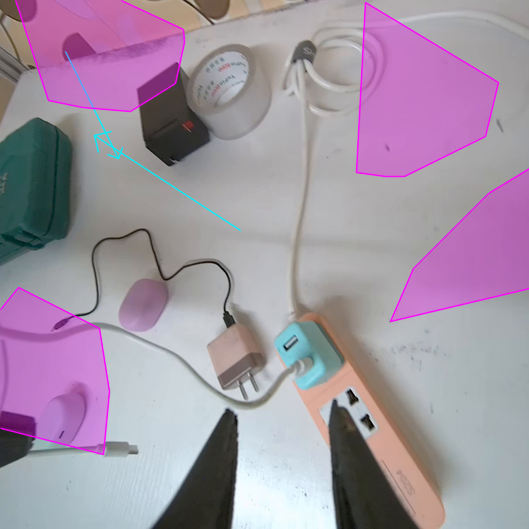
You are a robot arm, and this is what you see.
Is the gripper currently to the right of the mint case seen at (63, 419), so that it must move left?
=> yep
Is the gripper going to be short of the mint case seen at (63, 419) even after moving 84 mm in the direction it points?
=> yep
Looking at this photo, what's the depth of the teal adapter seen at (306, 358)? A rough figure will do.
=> around 229 mm
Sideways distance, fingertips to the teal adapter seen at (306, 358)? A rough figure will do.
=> right: 19 mm
